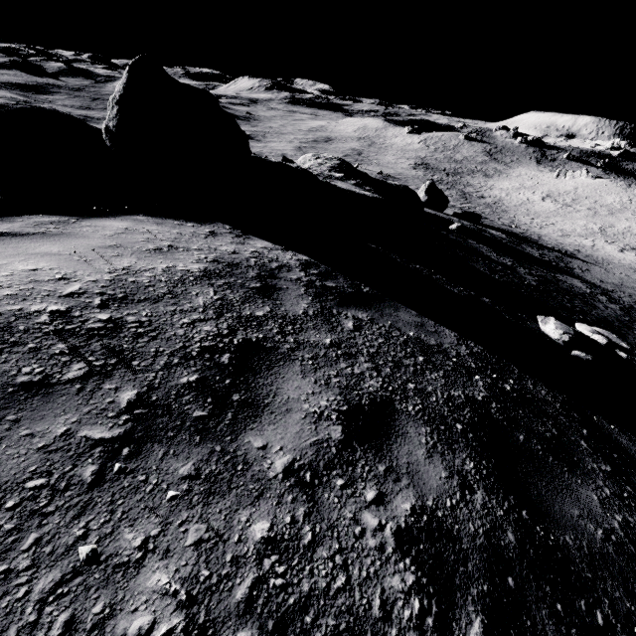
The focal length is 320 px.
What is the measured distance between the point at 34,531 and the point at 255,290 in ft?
8.87

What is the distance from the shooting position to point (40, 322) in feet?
6.97

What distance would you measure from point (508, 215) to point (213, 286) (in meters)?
62.7

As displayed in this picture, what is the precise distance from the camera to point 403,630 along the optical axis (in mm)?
1318

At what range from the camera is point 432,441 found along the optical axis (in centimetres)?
239

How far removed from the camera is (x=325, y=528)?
157 centimetres

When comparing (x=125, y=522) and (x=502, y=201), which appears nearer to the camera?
(x=125, y=522)

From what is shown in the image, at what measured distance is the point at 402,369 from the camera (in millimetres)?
3191

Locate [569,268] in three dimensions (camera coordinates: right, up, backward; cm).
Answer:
(1863, 364, -2352)

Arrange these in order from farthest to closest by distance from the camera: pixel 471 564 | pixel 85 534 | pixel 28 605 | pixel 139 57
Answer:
pixel 139 57
pixel 471 564
pixel 85 534
pixel 28 605

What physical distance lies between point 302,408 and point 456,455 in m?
1.20

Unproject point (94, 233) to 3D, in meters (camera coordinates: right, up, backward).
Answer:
(-2.75, 1.05, -3.91)

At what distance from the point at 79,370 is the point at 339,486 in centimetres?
168

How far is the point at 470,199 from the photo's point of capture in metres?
61.4

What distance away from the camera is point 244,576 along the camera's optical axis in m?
1.30

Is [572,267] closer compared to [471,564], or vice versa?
[471,564]

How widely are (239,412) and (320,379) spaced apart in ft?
2.57

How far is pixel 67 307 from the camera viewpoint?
234cm

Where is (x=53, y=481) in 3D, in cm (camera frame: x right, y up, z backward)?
(-114, -70, -136)

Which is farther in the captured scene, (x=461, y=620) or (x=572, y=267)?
(x=572, y=267)

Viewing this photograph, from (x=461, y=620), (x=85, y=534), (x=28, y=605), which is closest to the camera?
(x=28, y=605)

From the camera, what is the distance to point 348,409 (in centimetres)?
239

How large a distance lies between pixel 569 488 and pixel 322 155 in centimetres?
2561
